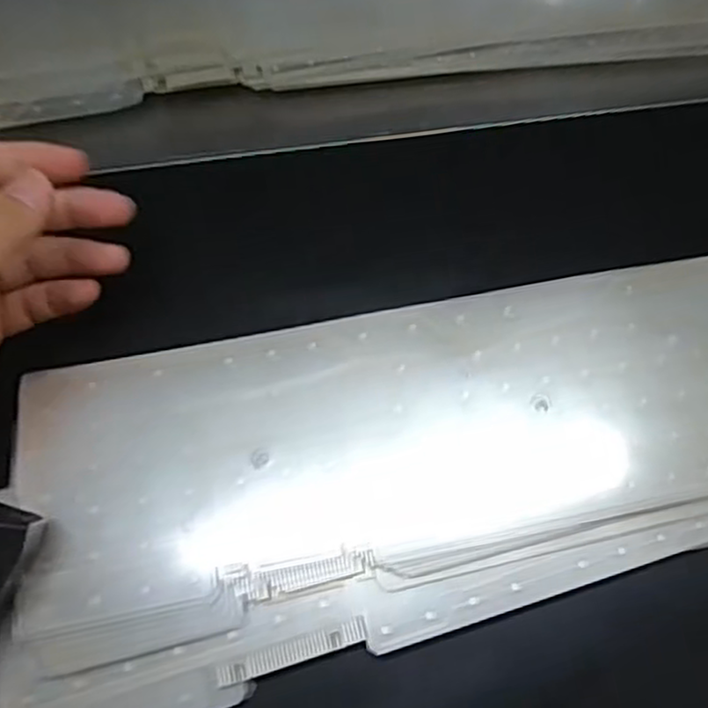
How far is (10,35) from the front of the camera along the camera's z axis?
420 millimetres

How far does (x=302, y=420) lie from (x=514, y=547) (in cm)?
10.8

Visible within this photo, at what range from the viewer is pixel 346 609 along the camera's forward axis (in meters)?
0.29

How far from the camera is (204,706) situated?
285 millimetres

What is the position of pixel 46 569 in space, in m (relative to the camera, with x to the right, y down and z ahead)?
(-0.117, 0.088, 0.306)

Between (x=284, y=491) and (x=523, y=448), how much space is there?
10.4 centimetres

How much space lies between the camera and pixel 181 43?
0.41 meters

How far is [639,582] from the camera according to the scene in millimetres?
272

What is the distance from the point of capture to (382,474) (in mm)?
295

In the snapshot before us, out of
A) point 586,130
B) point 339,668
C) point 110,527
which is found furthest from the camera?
point 586,130

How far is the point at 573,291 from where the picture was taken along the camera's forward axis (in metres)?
0.32

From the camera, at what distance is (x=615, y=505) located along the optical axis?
279 millimetres

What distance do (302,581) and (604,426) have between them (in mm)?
146

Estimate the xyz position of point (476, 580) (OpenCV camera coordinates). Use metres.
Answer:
(0.053, 0.096, 0.280)

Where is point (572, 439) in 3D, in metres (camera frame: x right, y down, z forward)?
(0.099, 0.039, 0.292)

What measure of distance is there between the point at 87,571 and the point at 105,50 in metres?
0.27

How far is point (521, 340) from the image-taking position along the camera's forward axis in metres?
0.31

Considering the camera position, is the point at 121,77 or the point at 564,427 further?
the point at 121,77

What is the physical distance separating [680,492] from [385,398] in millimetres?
138

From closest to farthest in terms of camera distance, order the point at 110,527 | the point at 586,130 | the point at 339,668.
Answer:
the point at 339,668 → the point at 110,527 → the point at 586,130

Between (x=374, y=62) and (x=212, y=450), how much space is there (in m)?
0.23

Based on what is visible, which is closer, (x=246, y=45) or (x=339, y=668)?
(x=339, y=668)

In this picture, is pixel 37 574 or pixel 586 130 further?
pixel 586 130
